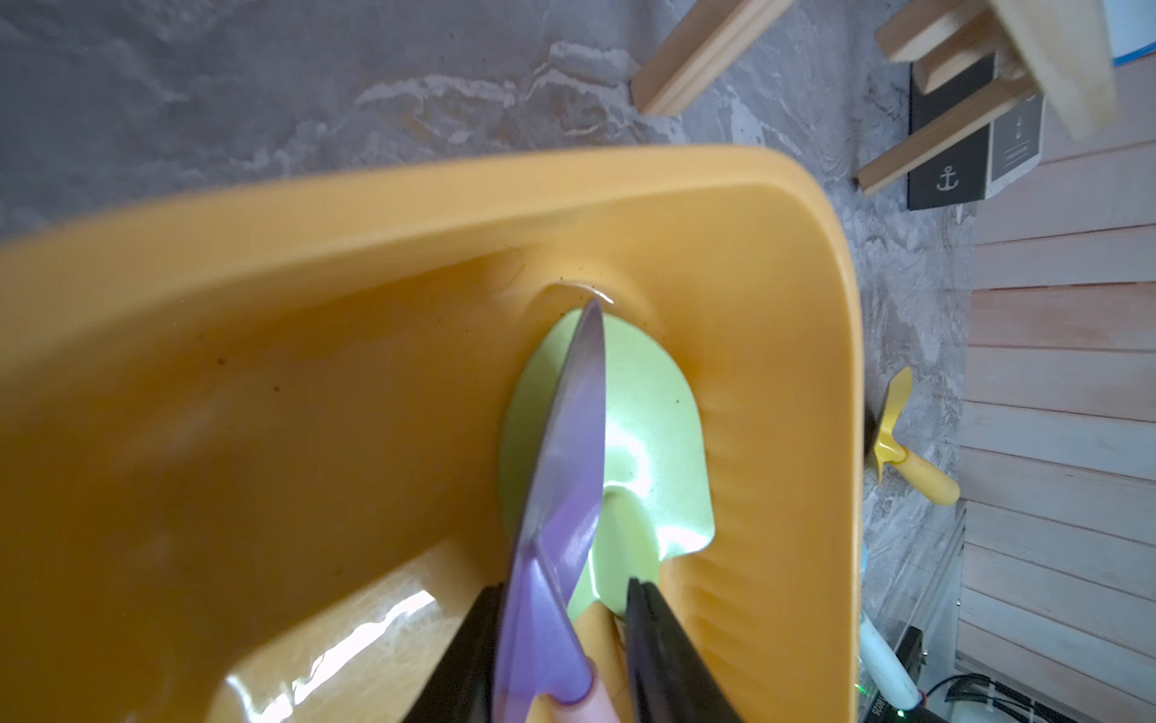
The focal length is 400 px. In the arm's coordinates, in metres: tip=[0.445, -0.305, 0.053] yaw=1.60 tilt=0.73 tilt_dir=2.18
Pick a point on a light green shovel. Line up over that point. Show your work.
Light green shovel: at (656, 523)
Going straight down, the gripper lands at: (506, 544)
Gap right in the picture ≈ 0.049 m
Gap up in the picture ≈ -0.002 m
Picture right, in the arm's axes = (cos(yaw), sin(yaw)) = (cos(1.60), sin(1.60)) = (-0.029, 1.000)
Picture up, in the arm's axes = (-sin(yaw), cos(yaw)) = (-1.000, -0.029)
Move = gap right × picture right + gap up × picture up = 0.049 × (-0.029, 1.000) + (-0.002) × (-1.000, -0.029) = (0.001, 0.049) m
Target = tip + move = (0.445, -0.305) + (0.001, 0.049) = (0.446, -0.256) m
Length of the move = √(0.001² + 0.049²) = 0.049 m
Lined up to begin with (within 0.02 m)? 0.049 ≥ 0.02, so no
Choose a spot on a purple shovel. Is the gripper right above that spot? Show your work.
Purple shovel: at (539, 664)
Going straight down, the gripper lands at: (506, 544)
Gap right in the picture ≈ -0.018 m, ignoring height (the point only appears right of the landing spot because of the viewpoint)
Gap up in the picture ≈ 0.004 m
Picture right, in the arm's axes = (cos(yaw), sin(yaw)) = (cos(1.60), sin(1.60)) = (-0.029, 1.000)
Picture up, in the arm's axes = (-sin(yaw), cos(yaw)) = (-1.000, -0.029)
Move = gap right × picture right + gap up × picture up = -0.018 × (-0.029, 1.000) + 0.004 × (-1.000, -0.029) = (-0.003, -0.018) m
Target = tip + move = (0.445, -0.305) + (-0.003, -0.018) = (0.442, -0.323) m
Length of the move = √((-0.003)² + (-0.018)²) = 0.018 m
Lined up (within 0.02 m)? 0.018 < 0.02, so yes
